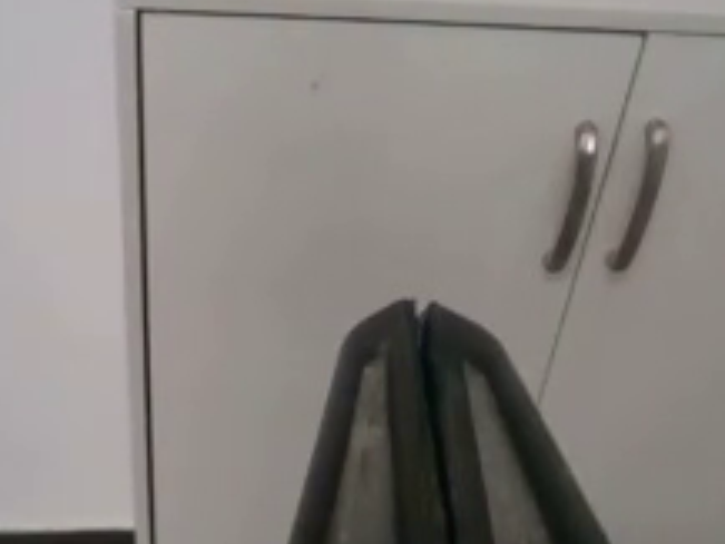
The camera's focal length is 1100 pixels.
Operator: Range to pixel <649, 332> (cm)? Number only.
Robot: 58.5
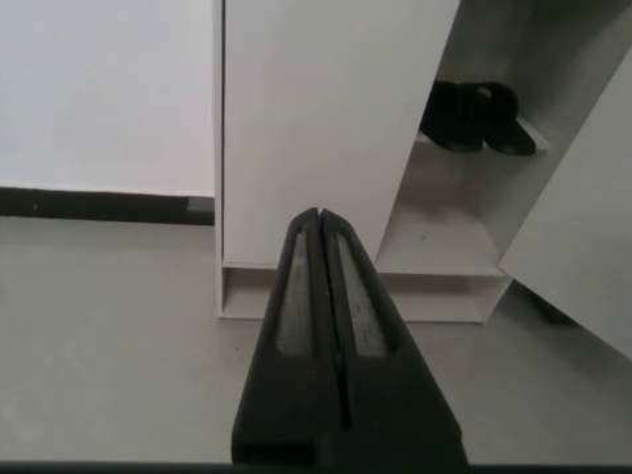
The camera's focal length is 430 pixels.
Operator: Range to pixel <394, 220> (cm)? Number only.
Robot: 72.8
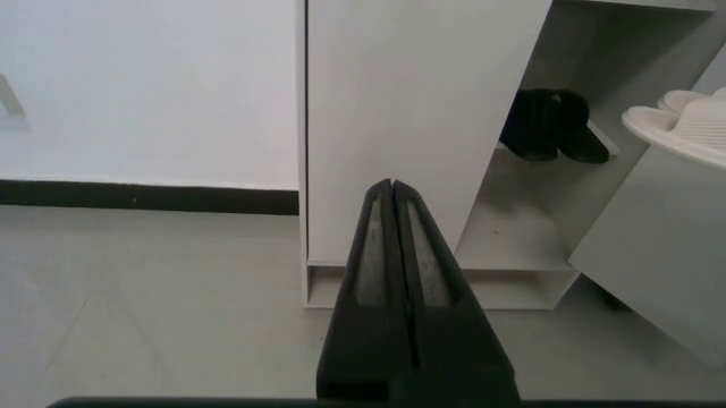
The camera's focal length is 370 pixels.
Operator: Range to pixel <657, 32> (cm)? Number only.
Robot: 46.6
